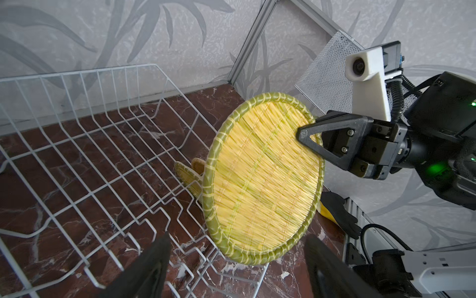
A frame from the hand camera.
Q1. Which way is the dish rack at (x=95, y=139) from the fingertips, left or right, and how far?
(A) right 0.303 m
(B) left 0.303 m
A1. B

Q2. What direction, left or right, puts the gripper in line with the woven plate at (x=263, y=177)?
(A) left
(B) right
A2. B

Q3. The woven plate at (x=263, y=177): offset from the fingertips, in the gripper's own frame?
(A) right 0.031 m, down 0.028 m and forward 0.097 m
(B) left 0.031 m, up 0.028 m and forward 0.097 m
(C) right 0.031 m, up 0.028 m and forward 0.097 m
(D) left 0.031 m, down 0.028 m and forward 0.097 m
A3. A

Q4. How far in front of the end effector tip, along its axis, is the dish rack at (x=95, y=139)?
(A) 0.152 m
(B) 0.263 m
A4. B

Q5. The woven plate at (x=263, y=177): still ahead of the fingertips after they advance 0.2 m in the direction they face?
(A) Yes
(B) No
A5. B

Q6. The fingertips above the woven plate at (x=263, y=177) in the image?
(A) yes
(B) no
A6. B

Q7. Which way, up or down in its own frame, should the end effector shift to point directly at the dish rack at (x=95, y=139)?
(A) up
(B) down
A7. B

